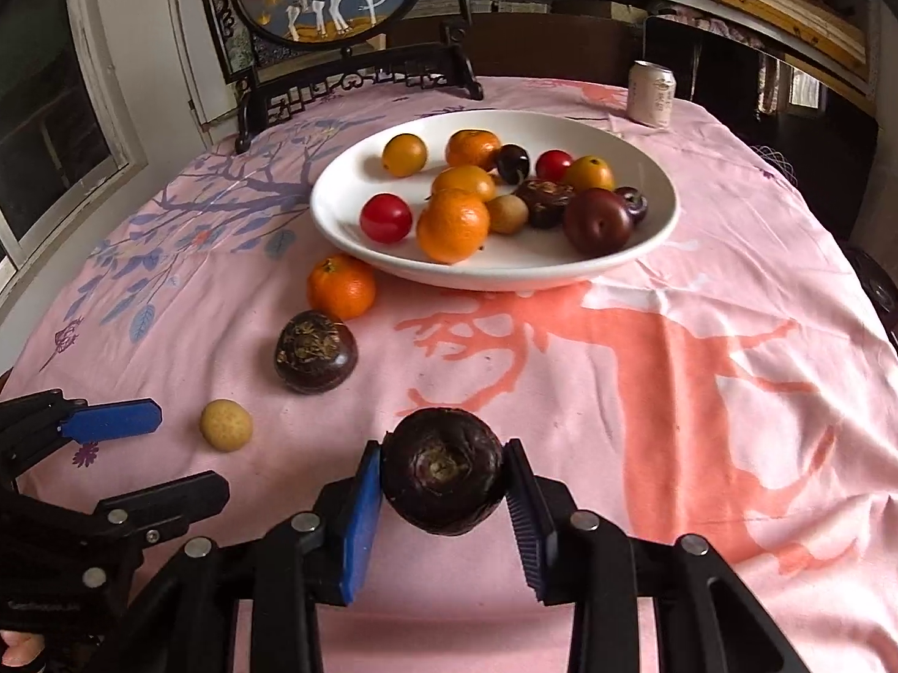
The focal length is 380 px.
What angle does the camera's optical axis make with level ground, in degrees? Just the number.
49
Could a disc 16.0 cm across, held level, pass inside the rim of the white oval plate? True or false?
true
